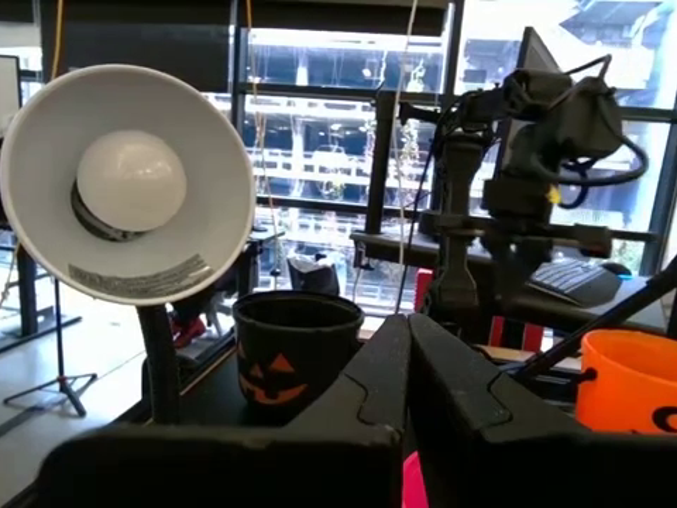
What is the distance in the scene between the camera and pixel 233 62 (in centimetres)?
323.8

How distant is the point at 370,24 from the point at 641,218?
227.5 centimetres

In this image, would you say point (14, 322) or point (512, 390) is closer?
point (512, 390)

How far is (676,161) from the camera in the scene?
9.602 ft

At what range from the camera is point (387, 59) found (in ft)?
10.236

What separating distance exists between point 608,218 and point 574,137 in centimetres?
316.2

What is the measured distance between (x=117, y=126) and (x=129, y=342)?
2.924 m

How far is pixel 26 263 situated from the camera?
2742mm

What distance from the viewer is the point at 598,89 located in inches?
16.88

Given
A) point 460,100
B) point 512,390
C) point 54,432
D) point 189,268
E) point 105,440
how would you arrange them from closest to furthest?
point 105,440, point 512,390, point 189,268, point 460,100, point 54,432

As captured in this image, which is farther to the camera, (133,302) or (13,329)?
(13,329)

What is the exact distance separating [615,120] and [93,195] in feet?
1.468

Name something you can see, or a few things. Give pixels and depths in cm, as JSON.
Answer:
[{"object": "white desk lamp", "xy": [124, 184], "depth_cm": 25.9}]

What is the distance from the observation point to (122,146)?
259 mm

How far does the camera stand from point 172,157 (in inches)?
10.92

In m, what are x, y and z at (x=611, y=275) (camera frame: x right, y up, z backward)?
(0.770, -0.061, -1.263)

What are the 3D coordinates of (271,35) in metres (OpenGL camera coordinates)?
(-0.467, 1.526, -3.211)

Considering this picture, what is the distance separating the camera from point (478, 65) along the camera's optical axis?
10.025ft
